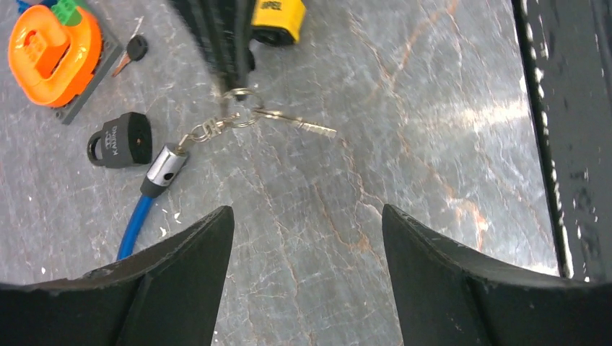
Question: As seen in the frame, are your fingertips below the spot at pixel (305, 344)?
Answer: No

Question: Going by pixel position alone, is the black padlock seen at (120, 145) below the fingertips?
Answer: No

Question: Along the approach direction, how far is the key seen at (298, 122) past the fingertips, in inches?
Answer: 5.5

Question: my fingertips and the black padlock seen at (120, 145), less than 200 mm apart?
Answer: No

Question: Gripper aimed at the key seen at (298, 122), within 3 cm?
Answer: No

